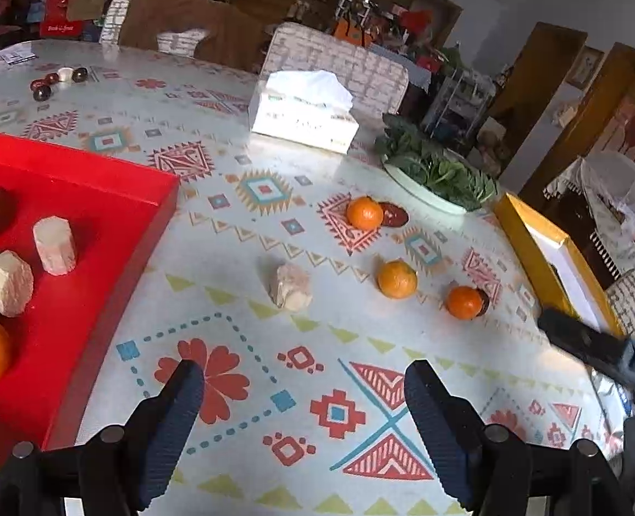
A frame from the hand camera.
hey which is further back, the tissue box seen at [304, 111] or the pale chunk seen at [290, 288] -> The tissue box, it's more distant.
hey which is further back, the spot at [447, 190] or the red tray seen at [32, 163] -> The spot at [447, 190], it's more distant.
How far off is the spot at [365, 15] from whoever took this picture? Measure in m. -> Somewhere near 2.327 m.
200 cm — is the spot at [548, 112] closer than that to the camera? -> no
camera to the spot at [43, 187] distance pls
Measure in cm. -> That's 21.8 cm.
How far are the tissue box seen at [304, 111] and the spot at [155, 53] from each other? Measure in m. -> That's roughly 0.453 m.
